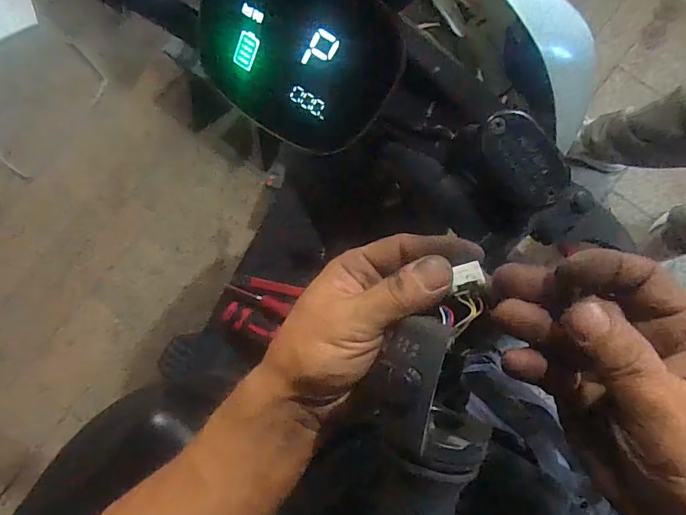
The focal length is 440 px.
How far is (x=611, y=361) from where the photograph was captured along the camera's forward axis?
175 mm

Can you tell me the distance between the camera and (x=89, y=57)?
144.8cm

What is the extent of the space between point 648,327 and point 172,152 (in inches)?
54.42

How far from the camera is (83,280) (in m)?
1.34

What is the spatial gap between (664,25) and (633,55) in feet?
0.45

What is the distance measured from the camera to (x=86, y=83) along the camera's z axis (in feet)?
4.82

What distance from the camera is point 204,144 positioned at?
53.32 inches

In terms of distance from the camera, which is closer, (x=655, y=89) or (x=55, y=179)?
(x=655, y=89)

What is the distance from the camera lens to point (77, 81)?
1483 millimetres

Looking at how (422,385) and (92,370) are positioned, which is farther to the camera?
(92,370)

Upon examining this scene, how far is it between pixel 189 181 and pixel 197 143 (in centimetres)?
13.2

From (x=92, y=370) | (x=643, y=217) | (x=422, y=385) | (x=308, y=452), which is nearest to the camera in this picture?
(x=422, y=385)

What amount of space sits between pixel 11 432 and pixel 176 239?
0.74 metres

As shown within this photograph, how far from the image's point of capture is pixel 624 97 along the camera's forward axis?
1.19m

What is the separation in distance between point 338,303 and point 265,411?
0.07 metres

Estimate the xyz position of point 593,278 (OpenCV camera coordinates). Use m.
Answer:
(0.108, 0.009, 0.191)

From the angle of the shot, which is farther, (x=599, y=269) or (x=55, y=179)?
(x=55, y=179)

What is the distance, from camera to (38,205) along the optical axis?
4.559ft

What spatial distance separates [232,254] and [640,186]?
1122 mm

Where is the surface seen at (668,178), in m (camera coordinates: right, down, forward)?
(0.865, -0.209, 1.175)

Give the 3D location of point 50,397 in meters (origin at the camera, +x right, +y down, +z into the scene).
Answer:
(-0.870, 0.415, 1.313)

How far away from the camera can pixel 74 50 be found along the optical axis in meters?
1.47

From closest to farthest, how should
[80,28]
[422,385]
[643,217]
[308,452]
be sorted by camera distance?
[422,385]
[308,452]
[643,217]
[80,28]
